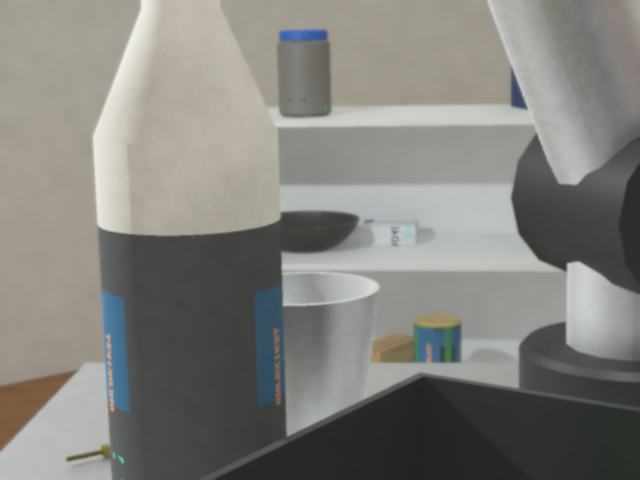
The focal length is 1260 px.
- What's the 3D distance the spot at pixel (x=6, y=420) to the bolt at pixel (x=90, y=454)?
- Roughly 269.1 cm.
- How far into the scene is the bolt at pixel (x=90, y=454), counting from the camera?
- Roughly 67.3 cm.
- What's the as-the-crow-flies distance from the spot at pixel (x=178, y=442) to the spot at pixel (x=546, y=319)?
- Roughly 166.0 cm.
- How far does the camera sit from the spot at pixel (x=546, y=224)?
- Roughly 74.1 cm.
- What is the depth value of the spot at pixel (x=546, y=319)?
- Roughly 210.4 cm.
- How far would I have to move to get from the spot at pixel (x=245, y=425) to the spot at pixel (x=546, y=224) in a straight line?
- Roughly 29.6 cm.
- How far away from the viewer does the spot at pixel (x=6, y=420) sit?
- Roughly 325.1 cm.
